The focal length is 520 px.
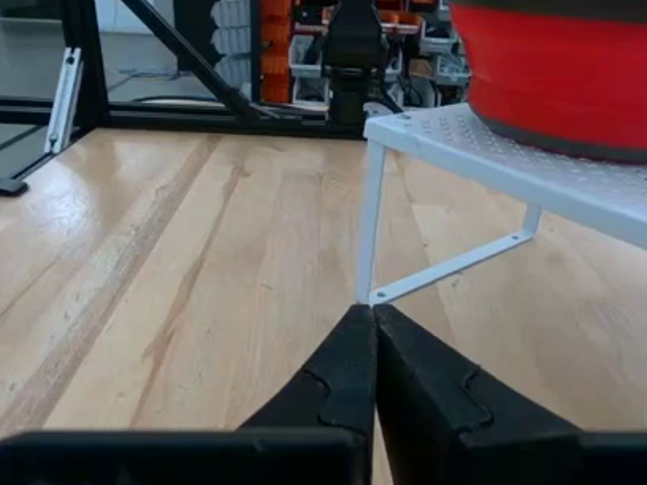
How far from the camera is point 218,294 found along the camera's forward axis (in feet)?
1.25

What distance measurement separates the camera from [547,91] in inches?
9.45

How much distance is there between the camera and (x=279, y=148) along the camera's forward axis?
690 mm

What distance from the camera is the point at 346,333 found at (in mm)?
89

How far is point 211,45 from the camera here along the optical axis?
125.13 inches

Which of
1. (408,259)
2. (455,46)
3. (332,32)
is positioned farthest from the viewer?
(455,46)

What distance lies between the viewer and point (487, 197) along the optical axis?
570 millimetres

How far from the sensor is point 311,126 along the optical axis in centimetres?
73.1

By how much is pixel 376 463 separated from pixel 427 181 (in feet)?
1.32

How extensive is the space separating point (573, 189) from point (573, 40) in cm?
6.3

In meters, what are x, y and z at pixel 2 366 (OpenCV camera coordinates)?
(-0.192, 0.074, 0.304)

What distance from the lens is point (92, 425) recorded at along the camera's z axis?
269mm

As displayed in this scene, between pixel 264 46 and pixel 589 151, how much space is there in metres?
2.89

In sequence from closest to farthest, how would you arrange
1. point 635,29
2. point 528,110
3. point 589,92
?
1. point 635,29
2. point 589,92
3. point 528,110

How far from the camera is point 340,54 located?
2.201 feet

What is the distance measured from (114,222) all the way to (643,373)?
0.44 metres

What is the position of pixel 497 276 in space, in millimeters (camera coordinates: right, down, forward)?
(143, 28, 423)

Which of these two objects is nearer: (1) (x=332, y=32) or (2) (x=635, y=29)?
(2) (x=635, y=29)

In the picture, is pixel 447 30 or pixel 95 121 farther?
pixel 447 30

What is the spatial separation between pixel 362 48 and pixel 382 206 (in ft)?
0.83

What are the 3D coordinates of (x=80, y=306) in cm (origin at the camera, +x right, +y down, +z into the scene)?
(-17.1, 4.5, 35.9)

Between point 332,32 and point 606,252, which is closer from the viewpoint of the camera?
point 606,252

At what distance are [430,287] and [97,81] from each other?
0.57m
